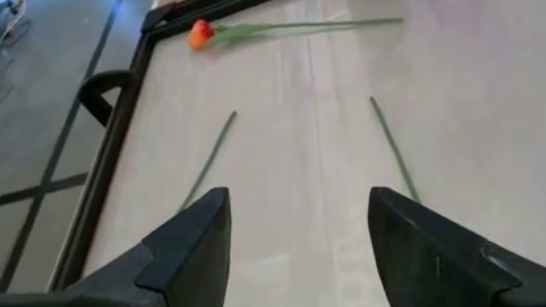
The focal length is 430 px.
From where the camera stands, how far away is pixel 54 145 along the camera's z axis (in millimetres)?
2185

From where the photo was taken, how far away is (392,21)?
1.675ft

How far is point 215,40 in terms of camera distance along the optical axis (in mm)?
619

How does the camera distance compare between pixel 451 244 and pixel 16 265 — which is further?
pixel 16 265

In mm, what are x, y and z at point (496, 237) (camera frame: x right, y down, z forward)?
(167, 63, 327)

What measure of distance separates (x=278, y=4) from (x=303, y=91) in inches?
7.88

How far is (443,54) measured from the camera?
45.0 centimetres

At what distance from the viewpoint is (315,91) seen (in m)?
0.494

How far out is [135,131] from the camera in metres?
0.588

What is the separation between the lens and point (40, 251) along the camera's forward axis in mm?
1727

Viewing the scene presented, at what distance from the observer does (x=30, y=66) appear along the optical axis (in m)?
2.954

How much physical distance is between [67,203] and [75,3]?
222.4cm

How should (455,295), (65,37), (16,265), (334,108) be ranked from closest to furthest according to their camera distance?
(455,295) → (334,108) → (16,265) → (65,37)

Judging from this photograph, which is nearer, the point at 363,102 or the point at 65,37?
the point at 363,102

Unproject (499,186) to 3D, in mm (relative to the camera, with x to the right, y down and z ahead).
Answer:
(181, 26, 348)

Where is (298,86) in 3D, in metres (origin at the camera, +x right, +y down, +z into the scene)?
(0.030, -0.081, 0.510)

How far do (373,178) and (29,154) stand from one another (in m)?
2.298

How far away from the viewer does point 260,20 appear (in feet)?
2.056

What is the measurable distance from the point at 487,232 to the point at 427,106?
0.457 feet

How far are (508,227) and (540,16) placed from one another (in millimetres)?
237

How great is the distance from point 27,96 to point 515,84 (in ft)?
9.619

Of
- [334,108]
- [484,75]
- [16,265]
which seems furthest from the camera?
[16,265]

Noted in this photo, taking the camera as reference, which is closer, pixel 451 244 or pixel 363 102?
pixel 451 244
